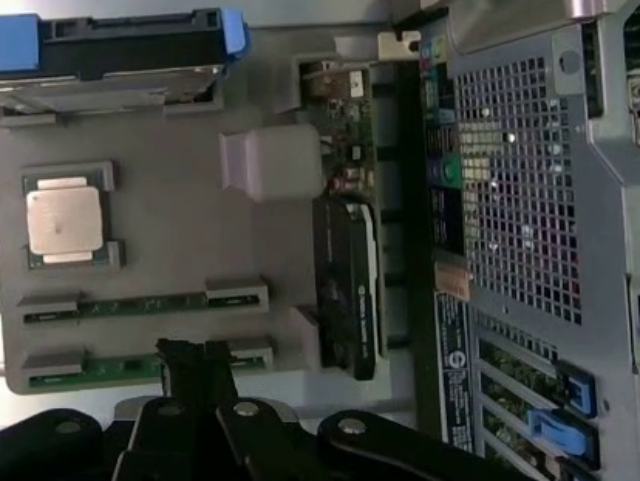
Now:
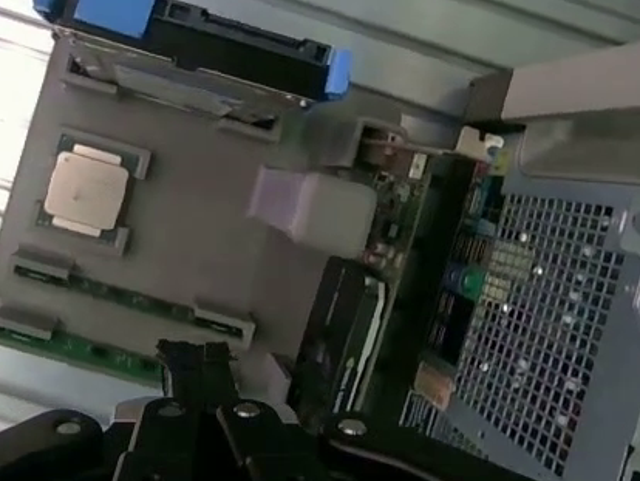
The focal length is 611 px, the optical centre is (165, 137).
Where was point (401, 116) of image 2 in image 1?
[334, 40]
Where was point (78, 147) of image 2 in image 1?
[42, 183]
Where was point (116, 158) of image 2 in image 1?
[81, 180]
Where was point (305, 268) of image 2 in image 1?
[293, 217]
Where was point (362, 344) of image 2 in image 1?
[366, 268]
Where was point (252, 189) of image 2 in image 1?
[220, 160]
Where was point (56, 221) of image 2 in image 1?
[47, 259]
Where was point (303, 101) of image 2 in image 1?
[215, 68]
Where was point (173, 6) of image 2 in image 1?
[59, 26]
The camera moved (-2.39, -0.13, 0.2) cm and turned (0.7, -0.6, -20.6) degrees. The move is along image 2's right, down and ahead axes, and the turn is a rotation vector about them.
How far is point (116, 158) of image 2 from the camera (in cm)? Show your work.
In image 1: (81, 180)
Lens distortion: small
Corrected for the turn = (81, 180) rotated by (-0.7, 0.6, 20.6) degrees = (76, 156)
Shift in x = 76 − 116 = -40 px
Pixels from centre = 76 − 165 = -89 px
Depth = (focal length × move right − pixels from centre × move ahead) ÷ shift = (611 × (-2.39) − (-89) × 0.2) ÷ (-40) = (-1460.29 − (-17.8)) ÷ (-40) = -1442.49 ÷ (-40) = 36.1 cm
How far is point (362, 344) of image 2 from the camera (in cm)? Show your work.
In image 1: (366, 268)
Lens distortion: small
Corrected for the turn = (366, 268) rotated by (-0.7, 0.6, 20.6) degrees = (313, 340)
Shift in x = 313 − 362 = -49 px
Pixels from centre = 313 − 165 = 148 px
Depth = (focal length × move right − pixels from centre × move ahead) ÷ shift = (611 × (-2.39) − 148 × 0.2) ÷ (-49) = (-1460.29 − 29.6) ÷ (-49) = -1489.89 ÷ (-49) = 30.4 cm
